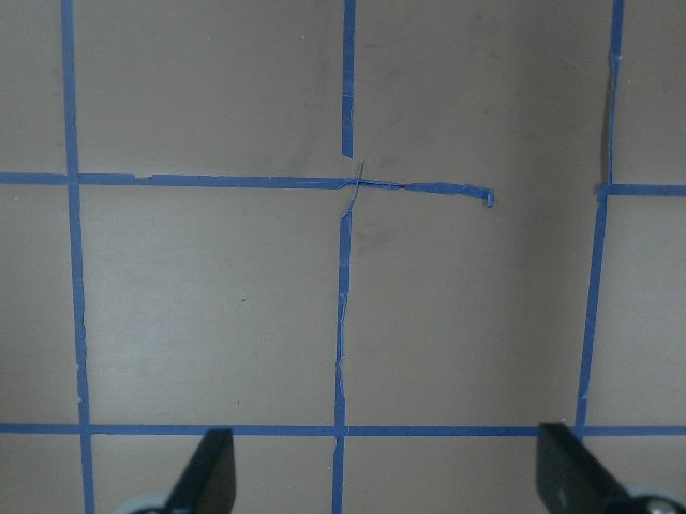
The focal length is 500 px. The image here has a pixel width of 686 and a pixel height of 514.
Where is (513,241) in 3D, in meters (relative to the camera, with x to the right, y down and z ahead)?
(0.159, -0.016, 0.467)

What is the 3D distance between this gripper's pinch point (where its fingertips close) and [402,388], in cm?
33.6

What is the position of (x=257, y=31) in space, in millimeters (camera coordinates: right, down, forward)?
(-75, -198, 432)

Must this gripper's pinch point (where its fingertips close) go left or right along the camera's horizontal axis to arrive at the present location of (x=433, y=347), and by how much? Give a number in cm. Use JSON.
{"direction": "right", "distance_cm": 7.4}

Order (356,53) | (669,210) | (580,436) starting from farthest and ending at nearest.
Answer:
(580,436), (669,210), (356,53)

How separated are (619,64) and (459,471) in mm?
415

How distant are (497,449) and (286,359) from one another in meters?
0.231

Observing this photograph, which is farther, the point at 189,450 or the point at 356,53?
the point at 189,450

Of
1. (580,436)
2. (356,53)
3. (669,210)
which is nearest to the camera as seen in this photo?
(356,53)

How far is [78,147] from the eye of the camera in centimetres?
44.2

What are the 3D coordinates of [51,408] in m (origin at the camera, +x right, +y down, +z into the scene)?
(-0.283, 0.145, 0.479)

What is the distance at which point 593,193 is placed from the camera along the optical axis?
18.19 inches

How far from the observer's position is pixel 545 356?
48.5cm

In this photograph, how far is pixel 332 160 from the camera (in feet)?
1.478

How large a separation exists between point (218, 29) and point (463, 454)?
1.517 feet

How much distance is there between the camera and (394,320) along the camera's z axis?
476 millimetres

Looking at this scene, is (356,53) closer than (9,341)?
Yes

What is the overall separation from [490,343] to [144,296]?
0.332m

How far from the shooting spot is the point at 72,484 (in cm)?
49.2

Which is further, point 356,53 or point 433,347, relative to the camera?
point 433,347

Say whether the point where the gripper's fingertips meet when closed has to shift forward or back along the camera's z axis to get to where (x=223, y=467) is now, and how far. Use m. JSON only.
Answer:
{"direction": "back", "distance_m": 0.028}

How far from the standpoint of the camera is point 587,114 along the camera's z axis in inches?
17.75

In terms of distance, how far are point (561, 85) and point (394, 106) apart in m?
0.151

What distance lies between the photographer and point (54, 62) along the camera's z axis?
43.0cm

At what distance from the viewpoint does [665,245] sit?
18.58 inches

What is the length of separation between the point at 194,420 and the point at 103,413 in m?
0.088

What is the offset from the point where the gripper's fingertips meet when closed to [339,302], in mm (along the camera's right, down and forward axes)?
(-17, -16, 311)
